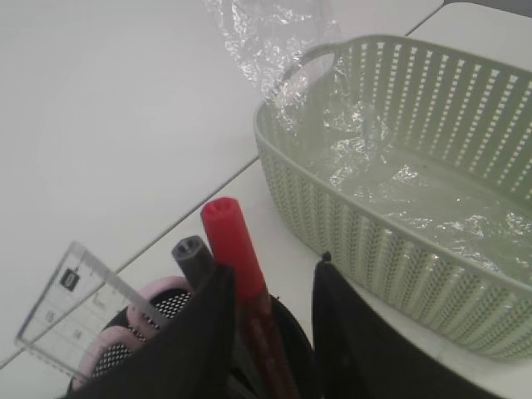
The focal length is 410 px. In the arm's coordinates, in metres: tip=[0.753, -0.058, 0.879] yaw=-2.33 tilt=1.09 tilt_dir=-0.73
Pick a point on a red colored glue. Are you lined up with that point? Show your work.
Red colored glue: at (237, 249)
Spot straight below the gripper: (275, 306)
Gap right in the picture ≈ -0.010 m
Gap up in the picture ≈ 0.007 m
Picture right, in the arm's axes = (cos(yaw), sin(yaw)) = (cos(-2.33), sin(-2.33)) = (-0.688, -0.725)
Picture up, in the arm's axes = (-sin(yaw), cos(yaw)) = (0.725, -0.688)
Move = gap right × picture right + gap up × picture up = -0.010 × (-0.688, -0.725) + 0.007 × (0.725, -0.688) = (0.012, 0.002) m
Goal = tip + move = (0.753, -0.058) + (0.012, 0.002) = (0.765, -0.056) m
Length of the move = √(0.012² + 0.002²) = 0.012 m
Lined up (within 0.02 m)? 0.012 < 0.02, so yes
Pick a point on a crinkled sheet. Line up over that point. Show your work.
Crinkled sheet: at (274, 42)
Spot straight below the gripper: (275, 306)
Gap right in the picture ≈ 0.000 m
Gap up in the picture ≈ 0.177 m
Picture right, in the arm's axes = (cos(yaw), sin(yaw)) = (cos(-2.33), sin(-2.33)) = (-0.688, -0.725)
Picture up, in the arm's axes = (-sin(yaw), cos(yaw)) = (0.725, -0.688)
Move = gap right × picture right + gap up × picture up = 0.000 × (-0.688, -0.725) + 0.177 × (0.725, -0.688) = (0.128, -0.122) m
Goal = tip + move = (0.753, -0.058) + (0.128, -0.122) = (0.881, -0.180) m
Length of the move = √(0.128² + (-0.122)²) = 0.177 m
Lined up before moving (within 0.02 m)? 0.177 ≥ 0.02, so no
